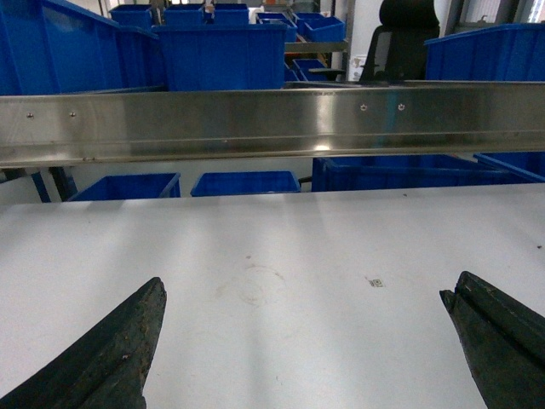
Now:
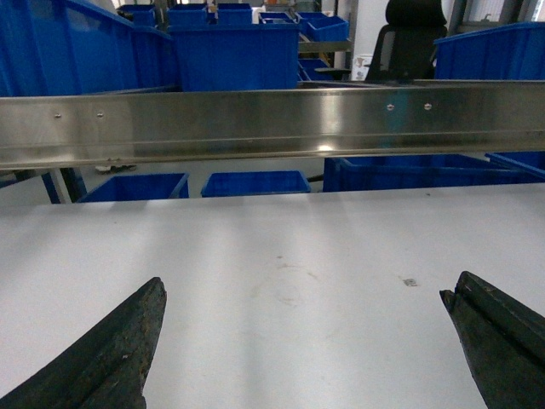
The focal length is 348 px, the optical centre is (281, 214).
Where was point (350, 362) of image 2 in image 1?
[305, 362]
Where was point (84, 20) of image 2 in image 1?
[66, 20]
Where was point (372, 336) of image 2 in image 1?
[331, 337]
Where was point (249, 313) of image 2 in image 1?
[211, 312]
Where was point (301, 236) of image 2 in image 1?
[272, 236]
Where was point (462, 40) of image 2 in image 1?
[451, 41]
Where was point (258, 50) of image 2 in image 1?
[244, 50]
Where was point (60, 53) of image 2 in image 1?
[34, 52]
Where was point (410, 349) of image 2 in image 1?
[366, 350]
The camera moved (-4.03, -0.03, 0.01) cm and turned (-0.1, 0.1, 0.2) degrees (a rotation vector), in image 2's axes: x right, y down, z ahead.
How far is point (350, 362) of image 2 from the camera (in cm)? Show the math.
Same point in image 1: (305, 362)
Lens distortion: small
With the camera's turn undone = (305, 362) rotated by (0.1, -0.1, -0.2) degrees = (305, 361)
Shift in x = 305 - 350 = -45 px
Pixels from centre = 305 - 281 = 24 px
Depth = (focal length × move right - pixels from centre × move ahead) / shift = (348 × (-4.03) - 24 × 0.01) / (-45) = (-1402.44 - 0.24) / (-45) = -1402.68 / (-45) = 31.2 cm
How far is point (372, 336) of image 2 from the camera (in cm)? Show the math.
Same point in image 1: (331, 337)
Lens distortion: small
With the camera's turn undone = (331, 337) rotated by (0.1, -0.1, -0.2) degrees = (331, 336)
Shift in x = 331 - 372 = -41 px
Pixels from centre = 331 - 281 = 50 px
Depth = (focal length × move right - pixels from centre × move ahead) / shift = (348 × (-4.03) - 50 × 0.01) / (-41) = (-1402.44 - 0.5) / (-41) = -1402.94 / (-41) = 34.2 cm
